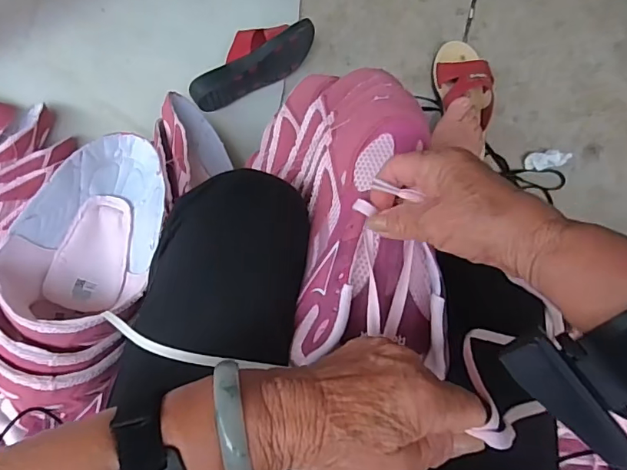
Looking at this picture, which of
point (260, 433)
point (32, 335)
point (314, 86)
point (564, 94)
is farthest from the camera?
point (564, 94)

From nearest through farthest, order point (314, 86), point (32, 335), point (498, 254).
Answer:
point (498, 254) < point (32, 335) < point (314, 86)

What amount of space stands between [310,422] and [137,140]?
430mm

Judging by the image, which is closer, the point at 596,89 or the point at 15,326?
the point at 15,326

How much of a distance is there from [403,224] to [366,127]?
0.332 feet

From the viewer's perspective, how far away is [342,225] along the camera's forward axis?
36.6 cm

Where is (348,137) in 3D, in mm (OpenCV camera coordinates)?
(27, -80, 389)

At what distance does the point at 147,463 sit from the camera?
224 millimetres

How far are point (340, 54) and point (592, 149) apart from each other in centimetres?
45.4

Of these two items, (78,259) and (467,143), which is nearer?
(78,259)

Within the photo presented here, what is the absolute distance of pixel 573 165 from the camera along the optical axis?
867 mm

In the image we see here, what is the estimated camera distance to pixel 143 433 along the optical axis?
0.752 feet

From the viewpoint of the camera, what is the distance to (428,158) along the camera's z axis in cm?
30.8

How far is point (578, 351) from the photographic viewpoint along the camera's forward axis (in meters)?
0.267

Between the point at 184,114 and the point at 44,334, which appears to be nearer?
the point at 44,334

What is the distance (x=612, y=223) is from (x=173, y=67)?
80.1cm

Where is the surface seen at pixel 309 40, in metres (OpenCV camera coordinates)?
(-0.009, -0.322, 0.772)

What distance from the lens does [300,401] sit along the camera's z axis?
0.804ft

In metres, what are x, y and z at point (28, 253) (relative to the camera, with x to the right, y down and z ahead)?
(-0.303, 0.020, 0.474)

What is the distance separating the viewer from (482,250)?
0.928 ft

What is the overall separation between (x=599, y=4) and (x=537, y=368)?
0.848 metres

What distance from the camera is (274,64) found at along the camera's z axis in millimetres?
768

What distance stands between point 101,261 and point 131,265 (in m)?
0.038
